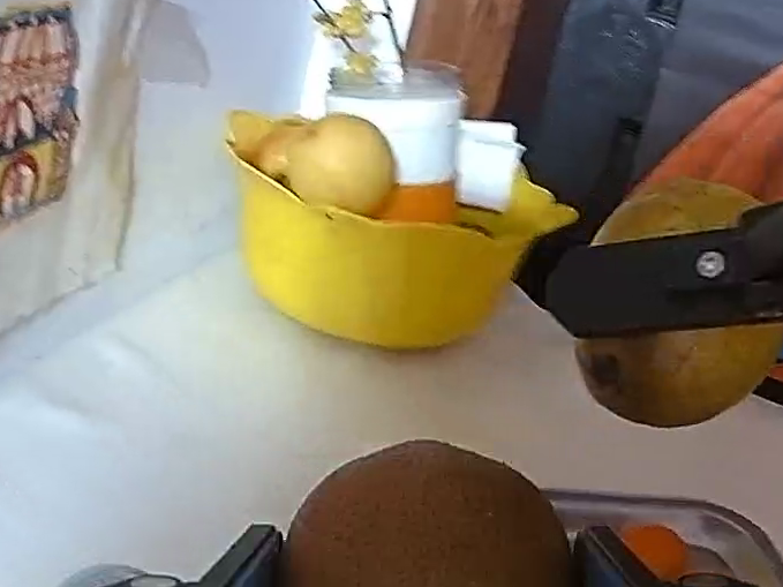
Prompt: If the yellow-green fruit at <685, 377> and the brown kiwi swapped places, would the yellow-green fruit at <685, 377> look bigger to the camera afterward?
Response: yes

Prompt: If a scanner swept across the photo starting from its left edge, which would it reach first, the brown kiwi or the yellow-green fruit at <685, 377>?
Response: the brown kiwi

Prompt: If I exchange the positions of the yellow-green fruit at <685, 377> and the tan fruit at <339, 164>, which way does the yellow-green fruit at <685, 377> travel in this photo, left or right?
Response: left

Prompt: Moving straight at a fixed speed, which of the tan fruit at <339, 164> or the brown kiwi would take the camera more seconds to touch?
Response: the tan fruit

